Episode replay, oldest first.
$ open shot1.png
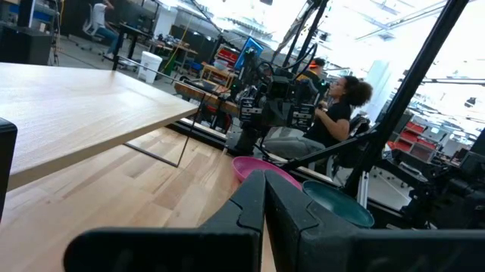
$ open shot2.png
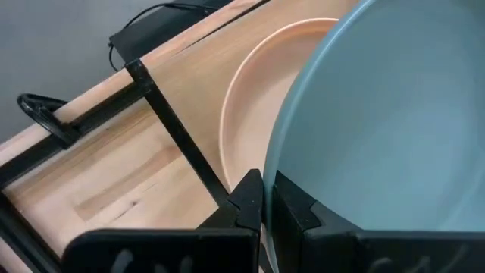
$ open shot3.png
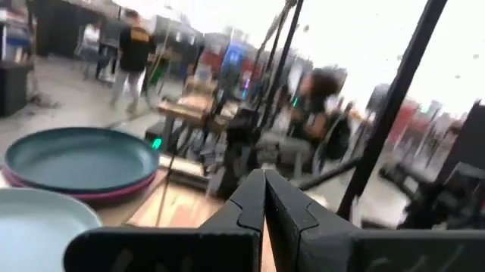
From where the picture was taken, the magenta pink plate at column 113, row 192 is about 31 cm away.
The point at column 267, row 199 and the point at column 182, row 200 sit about 62 cm from each other.
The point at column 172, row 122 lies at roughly 197 cm from the camera.
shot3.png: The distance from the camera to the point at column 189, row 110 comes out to 180 cm.
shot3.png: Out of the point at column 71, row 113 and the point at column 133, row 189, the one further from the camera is the point at column 71, row 113.
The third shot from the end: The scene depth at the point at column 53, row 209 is 32 cm.
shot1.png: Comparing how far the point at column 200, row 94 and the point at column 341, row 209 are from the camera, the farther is the point at column 200, row 94.
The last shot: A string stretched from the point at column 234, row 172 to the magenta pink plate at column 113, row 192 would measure 28 cm.
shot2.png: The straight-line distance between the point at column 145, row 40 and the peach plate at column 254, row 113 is 63 cm.
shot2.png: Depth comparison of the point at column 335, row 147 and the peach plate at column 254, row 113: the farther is the peach plate at column 254, row 113.
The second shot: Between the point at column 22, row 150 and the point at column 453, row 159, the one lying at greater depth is the point at column 22, row 150.
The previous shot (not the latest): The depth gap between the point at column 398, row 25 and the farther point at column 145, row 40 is 59 cm.
